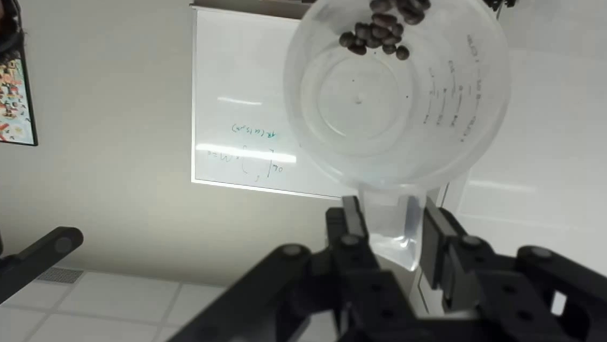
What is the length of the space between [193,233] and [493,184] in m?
2.426

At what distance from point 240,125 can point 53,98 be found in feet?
4.129

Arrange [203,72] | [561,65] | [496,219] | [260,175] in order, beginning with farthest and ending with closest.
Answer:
[260,175], [203,72], [496,219], [561,65]

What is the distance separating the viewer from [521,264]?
0.115 meters

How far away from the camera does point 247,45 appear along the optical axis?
2477mm

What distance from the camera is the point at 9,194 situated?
3.108 meters

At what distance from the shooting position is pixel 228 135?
2.778 metres

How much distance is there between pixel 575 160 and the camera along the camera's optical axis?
3.663 feet

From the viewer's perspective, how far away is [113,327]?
3.175 meters

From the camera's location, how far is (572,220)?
1112mm

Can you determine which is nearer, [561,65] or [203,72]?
[561,65]

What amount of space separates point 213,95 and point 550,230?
82.99 inches

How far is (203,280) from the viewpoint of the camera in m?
3.392

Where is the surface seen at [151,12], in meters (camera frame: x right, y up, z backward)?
(-0.908, 0.951, -2.394)

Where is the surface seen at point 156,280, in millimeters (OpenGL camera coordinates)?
(-1294, -962, -3476)

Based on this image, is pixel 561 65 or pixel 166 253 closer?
pixel 561 65

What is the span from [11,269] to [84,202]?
2836 mm
